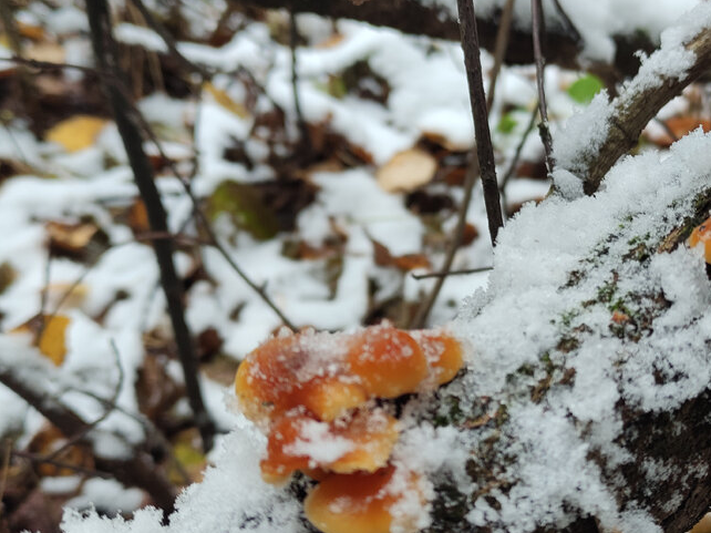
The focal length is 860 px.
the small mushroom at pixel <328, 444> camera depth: 16.2 centimetres.
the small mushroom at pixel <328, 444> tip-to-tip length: 2.6 centimetres.
